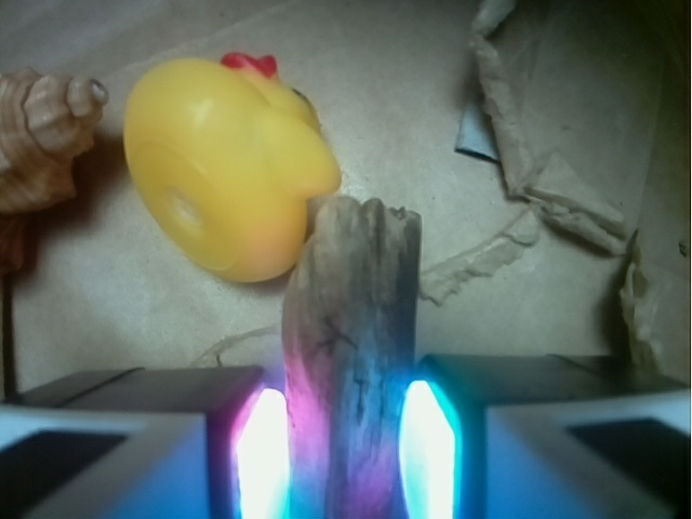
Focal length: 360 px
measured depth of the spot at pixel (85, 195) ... 10.2 cm
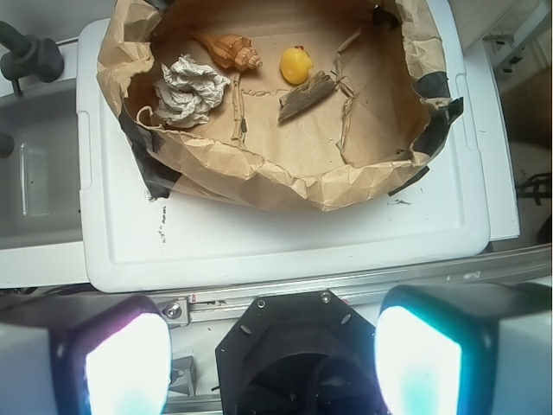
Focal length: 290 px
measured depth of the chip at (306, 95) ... 26.3 cm
